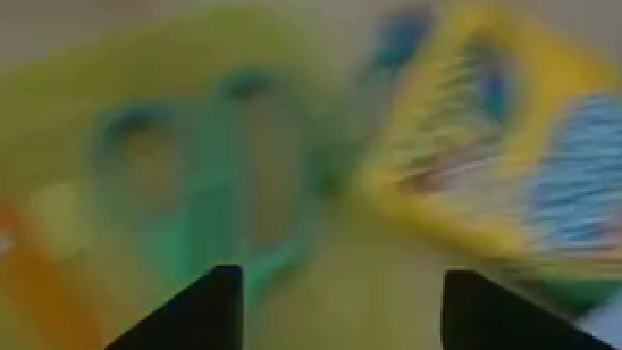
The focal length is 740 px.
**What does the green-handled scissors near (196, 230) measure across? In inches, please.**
2.6

